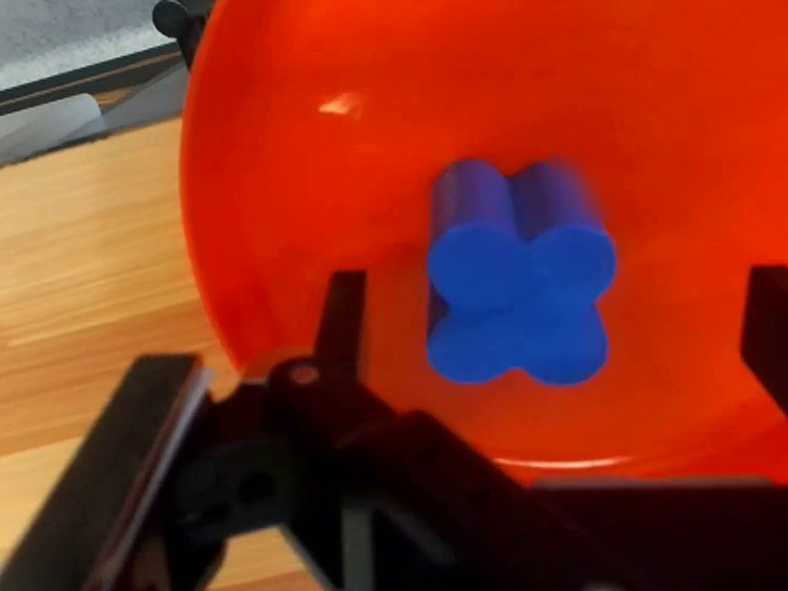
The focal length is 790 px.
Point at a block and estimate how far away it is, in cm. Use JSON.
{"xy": [523, 301], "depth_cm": 15.8}
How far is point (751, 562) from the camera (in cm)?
8.3
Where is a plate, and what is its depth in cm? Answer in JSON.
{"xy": [710, 96], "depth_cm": 16.8}
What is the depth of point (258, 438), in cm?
11.0
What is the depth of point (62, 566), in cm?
8.0
